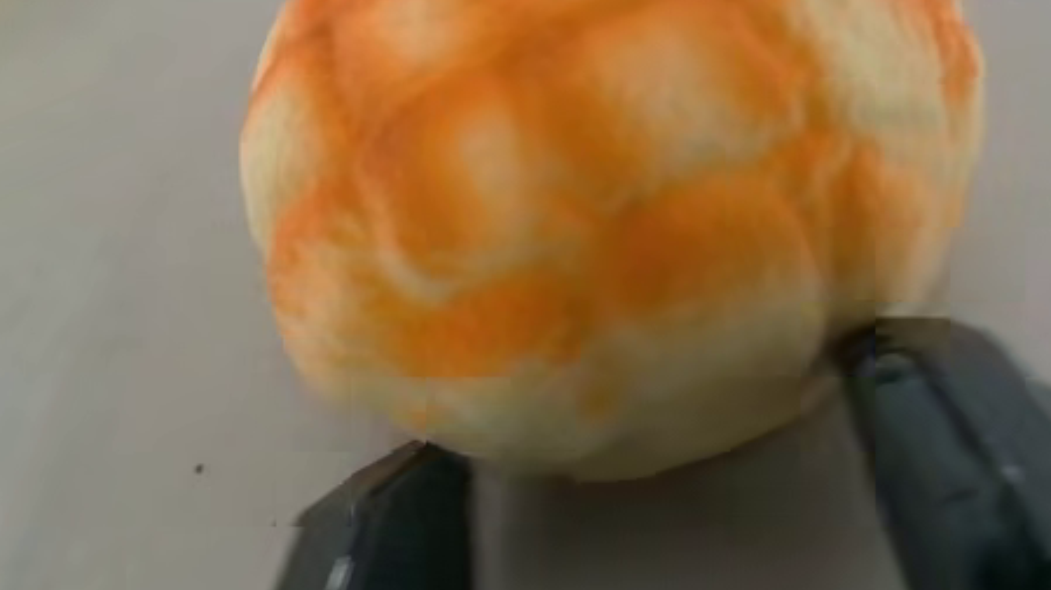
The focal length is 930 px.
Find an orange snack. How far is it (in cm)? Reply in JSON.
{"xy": [614, 118], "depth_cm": 7.2}
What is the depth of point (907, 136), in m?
0.081
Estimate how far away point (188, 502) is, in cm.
12.0
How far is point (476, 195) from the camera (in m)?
0.073
